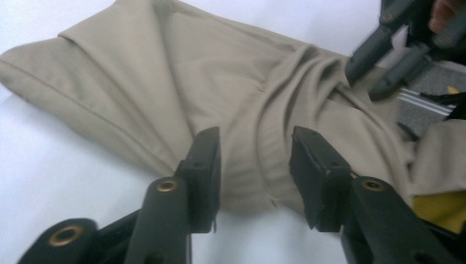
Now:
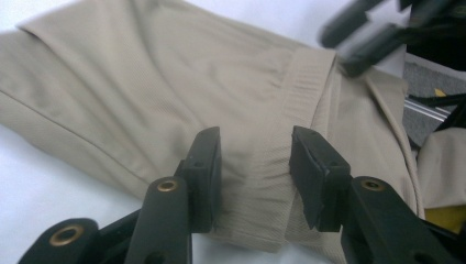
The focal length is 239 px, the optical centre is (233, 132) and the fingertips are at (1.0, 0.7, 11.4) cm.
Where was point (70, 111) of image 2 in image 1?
[103, 103]
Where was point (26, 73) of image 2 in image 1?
[67, 72]
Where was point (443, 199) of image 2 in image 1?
[442, 185]
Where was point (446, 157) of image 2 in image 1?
[444, 147]
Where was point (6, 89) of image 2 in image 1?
[54, 85]
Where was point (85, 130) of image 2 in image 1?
[116, 119]
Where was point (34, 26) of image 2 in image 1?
[72, 34]
